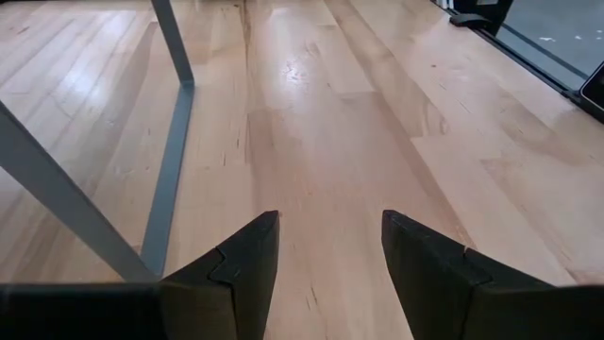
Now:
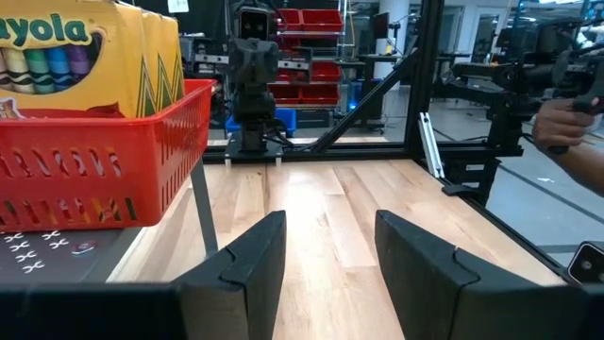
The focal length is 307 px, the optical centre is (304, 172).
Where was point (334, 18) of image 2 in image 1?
out of view
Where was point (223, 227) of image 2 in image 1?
[198, 59]
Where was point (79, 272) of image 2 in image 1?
out of view
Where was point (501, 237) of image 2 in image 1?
[511, 65]
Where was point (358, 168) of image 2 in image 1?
[353, 0]
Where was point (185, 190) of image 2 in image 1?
[148, 23]
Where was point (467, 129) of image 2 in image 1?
out of view
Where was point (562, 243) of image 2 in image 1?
hidden
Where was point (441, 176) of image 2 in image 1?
[449, 7]
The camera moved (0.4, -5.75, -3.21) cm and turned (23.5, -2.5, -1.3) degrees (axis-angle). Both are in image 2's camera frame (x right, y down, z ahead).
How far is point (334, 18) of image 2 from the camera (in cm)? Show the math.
Match in image 1: out of view, so can't triangulate
Depth by eye ~ 389.8 cm
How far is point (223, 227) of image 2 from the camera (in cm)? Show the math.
Match in image 1: (198, 59)
Lens distortion: small
Without the rotation = (198, 59) rotated by (-23.5, 2.5, 1.3) degrees = (220, 188)
Disparity in y = 188 - 227 = -39 px
Pixels from centre = 188 - 172 = 16 px
Depth = (focal length * move down - pixels from centre * move ahead) / disparity = (307 * (-5.75) - 16 * (-3.21)) / (-39) = (-1765.25 - (-51.36)) / (-39) = -1713.89 / (-39) = 43.9 cm
